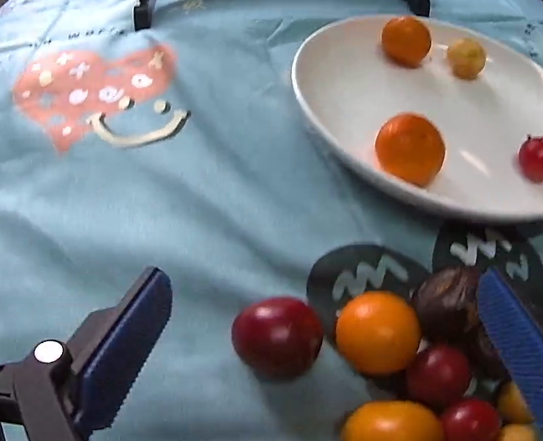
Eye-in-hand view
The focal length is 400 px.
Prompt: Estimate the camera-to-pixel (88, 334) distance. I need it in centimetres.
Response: 8.5 centimeters

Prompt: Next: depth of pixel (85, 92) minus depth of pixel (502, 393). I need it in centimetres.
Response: 14.0 centimeters

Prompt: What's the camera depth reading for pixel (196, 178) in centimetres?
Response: 25.0 centimeters

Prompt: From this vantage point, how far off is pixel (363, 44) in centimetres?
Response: 32.9 centimeters

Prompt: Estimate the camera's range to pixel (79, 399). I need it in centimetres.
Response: 6.9 centimeters

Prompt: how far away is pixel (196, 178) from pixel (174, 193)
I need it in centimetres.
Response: 1.8 centimeters

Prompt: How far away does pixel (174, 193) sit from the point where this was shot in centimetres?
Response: 24.1 centimeters

